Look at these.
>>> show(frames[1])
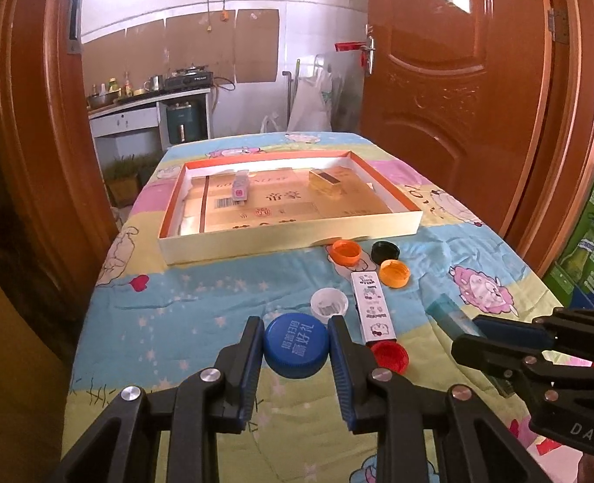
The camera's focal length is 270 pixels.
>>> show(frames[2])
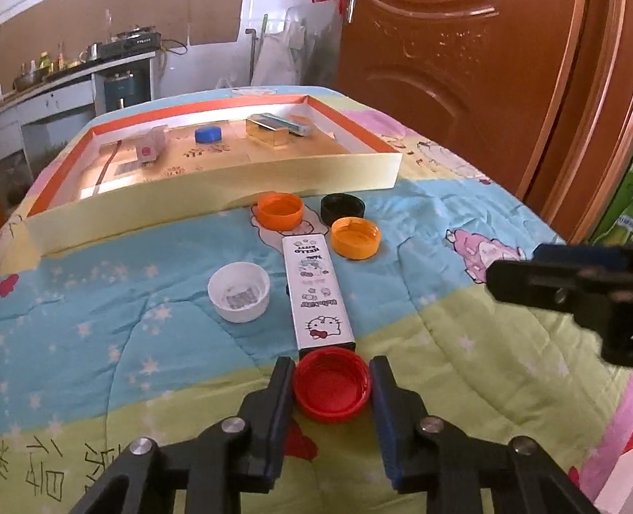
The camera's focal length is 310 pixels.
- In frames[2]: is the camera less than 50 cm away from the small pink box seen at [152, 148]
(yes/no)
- Yes.
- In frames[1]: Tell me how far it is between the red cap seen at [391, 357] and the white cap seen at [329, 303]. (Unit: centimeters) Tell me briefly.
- Best guess: 7.0 cm.
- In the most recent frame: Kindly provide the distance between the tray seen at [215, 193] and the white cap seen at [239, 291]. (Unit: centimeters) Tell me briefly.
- I get 8.6 cm.
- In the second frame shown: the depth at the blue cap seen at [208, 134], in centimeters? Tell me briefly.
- Estimated at 30.6 cm.
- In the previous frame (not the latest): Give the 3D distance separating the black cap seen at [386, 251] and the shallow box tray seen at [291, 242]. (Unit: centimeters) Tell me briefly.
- Roughly 10.0 cm in a straight line.
